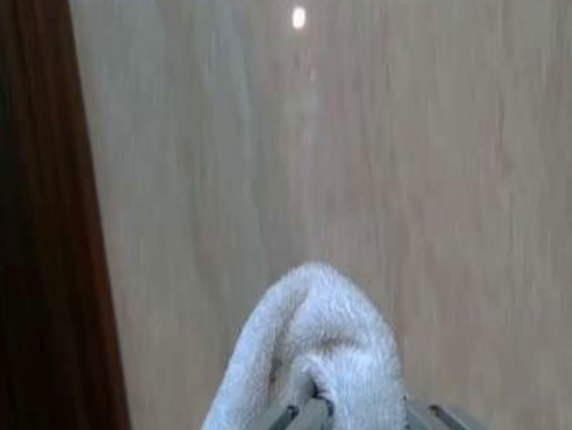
Find the depth of pixel (408, 427).
154 mm.
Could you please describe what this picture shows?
A gripper at the bottom of the view holds a bunched white towel over a smooth, light wood-grain surface, with a dark brown strip along the left side.
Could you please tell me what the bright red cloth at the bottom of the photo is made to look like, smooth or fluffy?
The cloth is white rather than red, and it looks fluffy.
Checking: how far is pixel (408, 427) from the towel near (303, 338)?
49 mm.
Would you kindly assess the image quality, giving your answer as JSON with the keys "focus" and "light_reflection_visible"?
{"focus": "slightly blurry", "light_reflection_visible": true}
Is it pixel (158, 227) or the towel near (303, 338) that's farther from the camera?
Pixel (158, 227).
Say the depth of pixel (177, 331).
342 mm.
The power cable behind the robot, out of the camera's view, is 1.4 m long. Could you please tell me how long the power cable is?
It is 1.4 m long.
